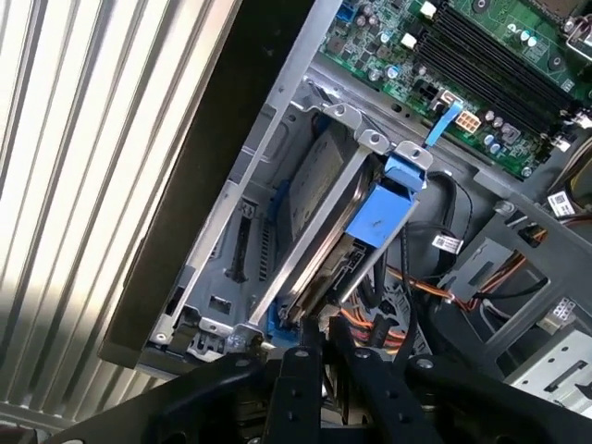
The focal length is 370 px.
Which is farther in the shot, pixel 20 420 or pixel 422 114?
pixel 20 420

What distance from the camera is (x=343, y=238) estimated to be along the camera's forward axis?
0.578 ft

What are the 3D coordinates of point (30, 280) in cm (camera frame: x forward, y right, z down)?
(37.3, -27.4, 5.6)

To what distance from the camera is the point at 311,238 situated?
174mm

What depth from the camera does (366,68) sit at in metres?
0.271

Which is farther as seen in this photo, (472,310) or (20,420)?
(20,420)

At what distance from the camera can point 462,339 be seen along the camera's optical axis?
304mm

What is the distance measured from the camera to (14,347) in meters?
0.416

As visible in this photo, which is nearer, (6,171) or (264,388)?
(264,388)

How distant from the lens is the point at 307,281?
0.191m

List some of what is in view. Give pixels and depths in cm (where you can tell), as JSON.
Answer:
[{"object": "drive cage", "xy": [230, 250], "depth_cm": 25.0}, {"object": "disk", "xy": [320, 199]}]

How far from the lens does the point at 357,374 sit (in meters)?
0.102

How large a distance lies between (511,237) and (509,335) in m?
0.085

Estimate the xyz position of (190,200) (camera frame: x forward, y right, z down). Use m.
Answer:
(0.142, -0.041, -0.010)

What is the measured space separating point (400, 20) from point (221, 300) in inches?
8.87

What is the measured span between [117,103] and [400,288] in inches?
12.03

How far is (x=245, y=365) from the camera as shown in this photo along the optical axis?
4.19 inches

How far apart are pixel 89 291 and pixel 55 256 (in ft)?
0.163
